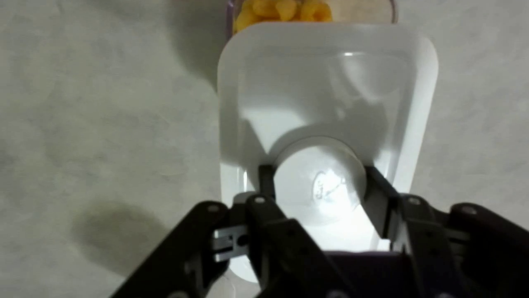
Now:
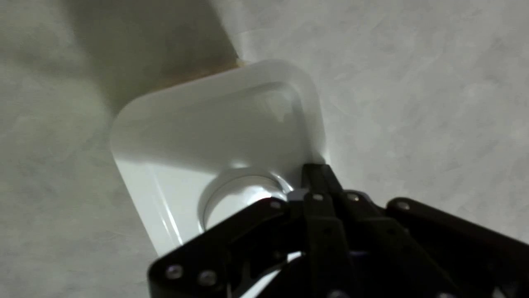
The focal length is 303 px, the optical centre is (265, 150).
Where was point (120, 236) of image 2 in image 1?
[166, 123]
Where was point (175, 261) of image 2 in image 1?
on the gripper
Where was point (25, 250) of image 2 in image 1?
[75, 104]
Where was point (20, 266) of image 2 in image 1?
[64, 117]
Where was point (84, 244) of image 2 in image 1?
[130, 119]
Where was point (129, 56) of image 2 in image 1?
out of view
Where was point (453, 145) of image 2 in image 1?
[489, 151]
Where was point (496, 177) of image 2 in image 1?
[512, 197]
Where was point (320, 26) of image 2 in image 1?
out of view
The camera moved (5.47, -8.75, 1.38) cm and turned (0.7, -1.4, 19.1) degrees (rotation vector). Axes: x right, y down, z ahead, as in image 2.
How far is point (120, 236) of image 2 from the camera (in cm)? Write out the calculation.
Match in image 1: (166, 123)
Lens distortion: small
With the camera's turn undone = (166, 123) rotated by (-0.7, 1.4, -19.1) degrees = (171, 159)
Shift in y = 159 - 236 = -77 px
Pixels from centre = 159 - 150 = 9 px
Depth = (focal length * move down - pixels from centre * move ahead) / shift = (303 * (-8.75) - 9 * 1.38) / (-77) = (-2651.25 - 12.42) / (-77) = -2663.67 / (-77) = 34.6 cm
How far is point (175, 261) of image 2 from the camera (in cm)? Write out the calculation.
Match in image 1: it moves with the camera, so can't triangulate
Depth ~ 8.9 cm
